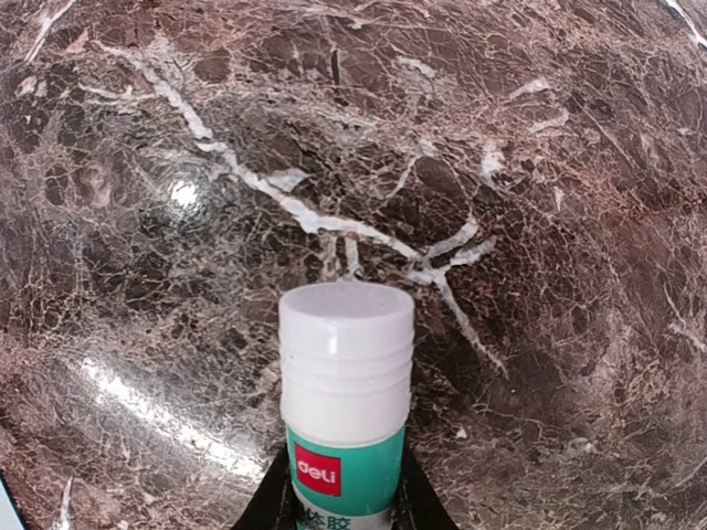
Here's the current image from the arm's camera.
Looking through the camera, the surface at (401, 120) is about 13.0cm away.
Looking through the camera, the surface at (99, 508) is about 11.8cm away.
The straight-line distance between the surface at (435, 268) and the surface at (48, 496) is 20.2cm.
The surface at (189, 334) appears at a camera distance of 12.4cm.
